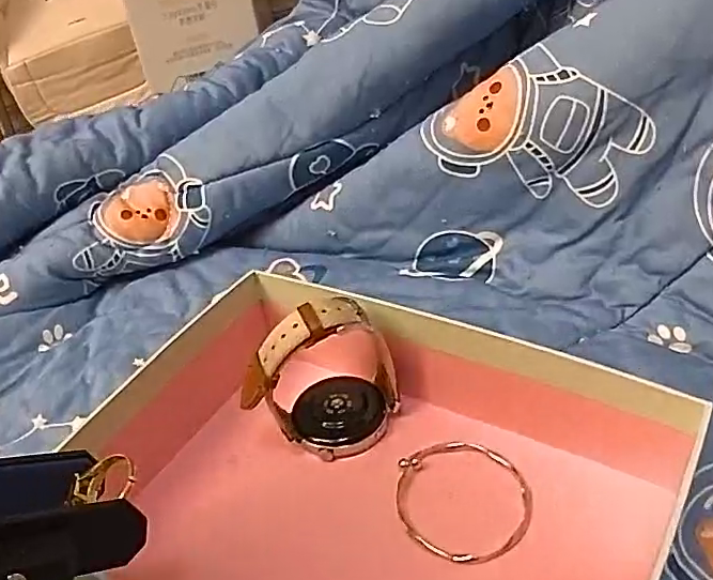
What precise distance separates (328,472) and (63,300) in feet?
0.652

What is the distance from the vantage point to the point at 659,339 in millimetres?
288

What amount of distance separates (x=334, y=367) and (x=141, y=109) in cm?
21.6

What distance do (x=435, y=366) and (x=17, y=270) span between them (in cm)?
24.0

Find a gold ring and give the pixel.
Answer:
(96, 479)

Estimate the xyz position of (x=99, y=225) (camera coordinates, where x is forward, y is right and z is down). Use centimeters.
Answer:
(35.8, -14.5, -4.2)

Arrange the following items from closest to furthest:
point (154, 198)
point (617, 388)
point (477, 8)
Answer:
point (617, 388)
point (477, 8)
point (154, 198)

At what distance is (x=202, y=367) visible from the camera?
0.274 meters

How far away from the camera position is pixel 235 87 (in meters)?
0.403

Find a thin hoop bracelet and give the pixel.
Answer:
(460, 499)

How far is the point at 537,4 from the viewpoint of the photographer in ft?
1.168

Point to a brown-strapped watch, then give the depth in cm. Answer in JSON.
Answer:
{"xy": [331, 385], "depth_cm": 28.0}

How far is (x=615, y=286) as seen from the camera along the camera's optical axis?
30.9cm

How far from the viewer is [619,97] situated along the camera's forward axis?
10.99 inches

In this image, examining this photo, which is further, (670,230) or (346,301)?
(670,230)

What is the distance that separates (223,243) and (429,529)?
22.9 centimetres

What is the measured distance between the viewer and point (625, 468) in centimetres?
23.0

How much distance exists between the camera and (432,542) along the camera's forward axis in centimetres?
22.0

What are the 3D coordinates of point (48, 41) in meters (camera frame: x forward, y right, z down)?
(1.065, -0.552, -0.490)

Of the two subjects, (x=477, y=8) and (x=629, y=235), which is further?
(x=477, y=8)
